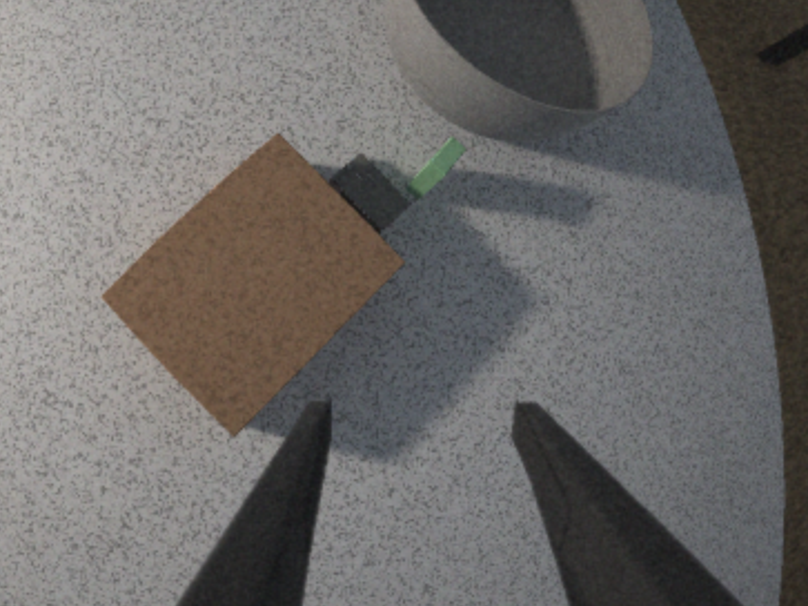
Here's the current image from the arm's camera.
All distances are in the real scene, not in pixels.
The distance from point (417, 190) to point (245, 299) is 149 mm.
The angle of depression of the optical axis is 73 deg.
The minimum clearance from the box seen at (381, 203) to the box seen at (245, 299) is 16 mm.
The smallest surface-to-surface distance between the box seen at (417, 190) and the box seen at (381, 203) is 9 mm.
